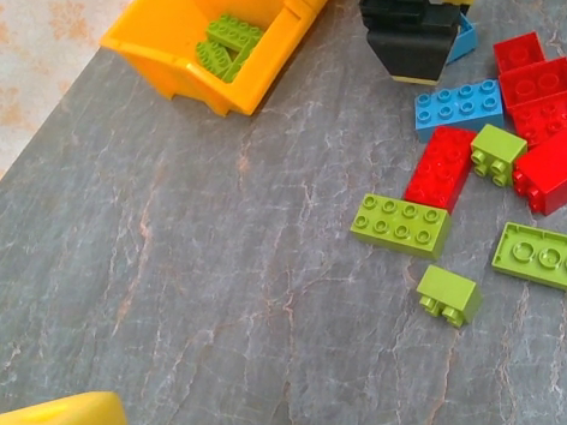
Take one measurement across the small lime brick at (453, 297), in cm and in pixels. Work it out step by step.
Real size ≈ 3.9 cm
Endpoints: (420, 282), (476, 309)
Size in the image = √((476 - 420)² + (309 - 282)²) = 62 px
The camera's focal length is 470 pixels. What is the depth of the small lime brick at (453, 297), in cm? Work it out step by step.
Depth = focal length × real size / size in the image = 470 × 3.9 / 62 = 29.6 cm
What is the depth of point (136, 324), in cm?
40.0
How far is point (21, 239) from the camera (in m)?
0.509
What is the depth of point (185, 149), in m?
0.472
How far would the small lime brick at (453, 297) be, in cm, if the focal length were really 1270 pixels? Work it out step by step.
Depth = focal length × real size / size in the image = 1270 × 3.9 / 62 = 79.9 cm
